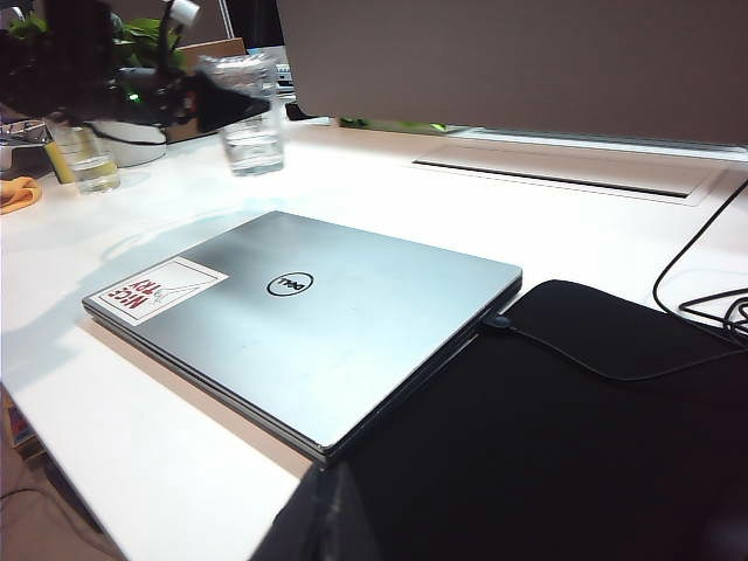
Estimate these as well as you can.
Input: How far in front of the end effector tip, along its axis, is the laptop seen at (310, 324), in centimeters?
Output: ~26 centimeters
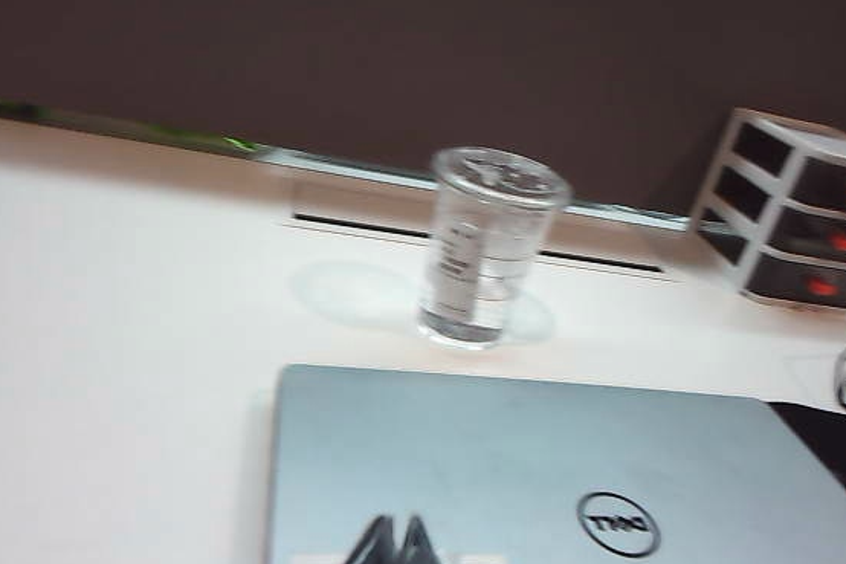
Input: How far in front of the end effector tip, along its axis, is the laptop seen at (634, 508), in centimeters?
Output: ~18 centimeters
